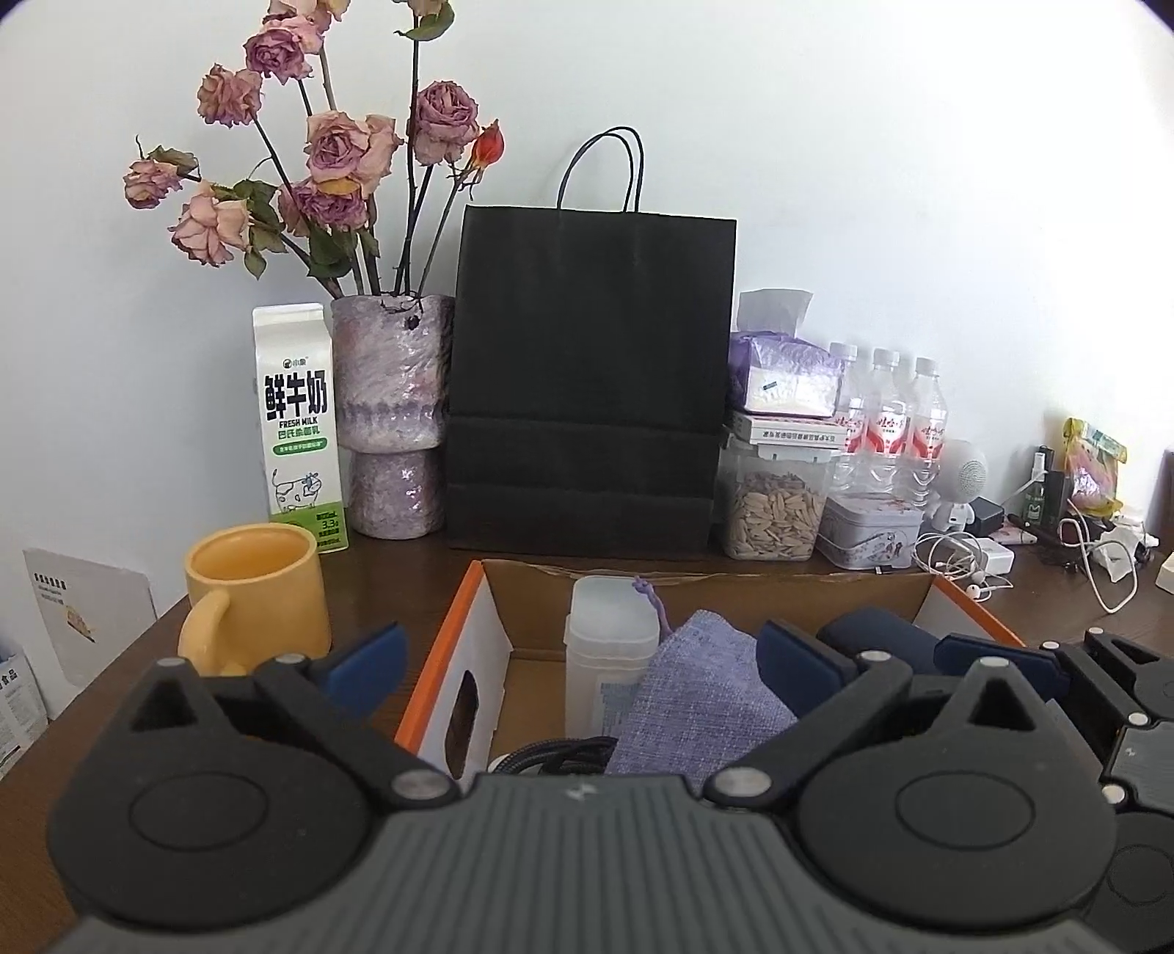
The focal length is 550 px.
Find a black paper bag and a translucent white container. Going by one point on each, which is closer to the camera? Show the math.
Black paper bag: at (593, 323), depth ≈ 48.0 cm
Translucent white container: at (613, 624), depth ≈ 25.3 cm
Comparison: 25.3 < 48.0
Closer to the camera: translucent white container
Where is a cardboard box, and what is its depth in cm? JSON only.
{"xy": [486, 697], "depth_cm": 28.5}
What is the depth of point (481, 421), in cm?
50.3
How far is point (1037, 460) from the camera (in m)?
0.606
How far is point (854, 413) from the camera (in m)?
0.565
